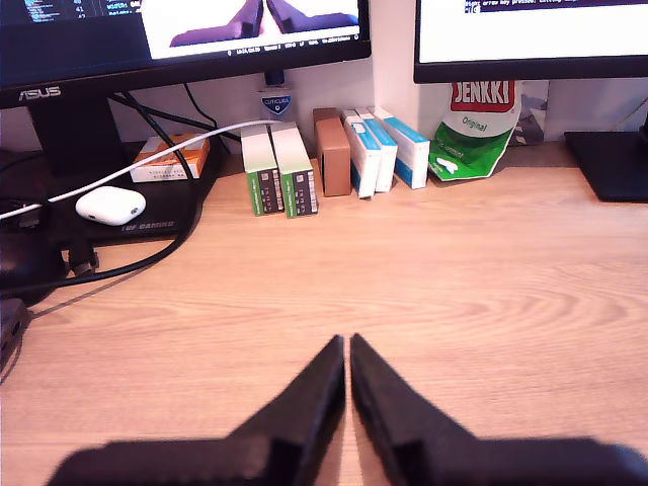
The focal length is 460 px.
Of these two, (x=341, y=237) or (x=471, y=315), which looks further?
(x=341, y=237)

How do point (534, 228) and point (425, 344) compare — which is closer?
point (425, 344)

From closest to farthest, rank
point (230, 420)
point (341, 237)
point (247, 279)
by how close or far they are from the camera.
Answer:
1. point (230, 420)
2. point (247, 279)
3. point (341, 237)

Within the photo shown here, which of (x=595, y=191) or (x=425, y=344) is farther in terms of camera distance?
(x=595, y=191)

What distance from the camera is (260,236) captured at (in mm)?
442

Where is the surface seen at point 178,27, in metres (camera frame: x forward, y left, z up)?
(0.422, 0.144, 0.206)

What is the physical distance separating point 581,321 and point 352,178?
28.6 centimetres

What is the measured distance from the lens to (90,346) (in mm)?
330

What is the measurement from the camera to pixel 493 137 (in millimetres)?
528

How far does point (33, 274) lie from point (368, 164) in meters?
0.32

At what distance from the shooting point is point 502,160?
550 mm

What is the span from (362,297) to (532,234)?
17.0 cm

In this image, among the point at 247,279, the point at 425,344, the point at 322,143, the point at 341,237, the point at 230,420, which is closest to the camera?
the point at 230,420

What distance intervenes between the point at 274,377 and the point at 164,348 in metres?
0.09

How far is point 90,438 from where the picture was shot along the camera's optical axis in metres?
0.26

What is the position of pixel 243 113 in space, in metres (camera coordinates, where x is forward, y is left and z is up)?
(0.593, 0.119, 0.179)

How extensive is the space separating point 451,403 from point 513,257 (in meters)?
0.16

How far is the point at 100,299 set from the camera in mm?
375

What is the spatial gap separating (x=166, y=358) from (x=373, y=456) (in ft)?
0.84

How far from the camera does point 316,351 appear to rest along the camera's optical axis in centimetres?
30.9

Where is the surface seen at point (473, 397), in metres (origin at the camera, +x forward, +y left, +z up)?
(0.269, -0.080, -0.085)

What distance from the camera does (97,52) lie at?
0.41 meters

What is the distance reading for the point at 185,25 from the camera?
42.4 centimetres
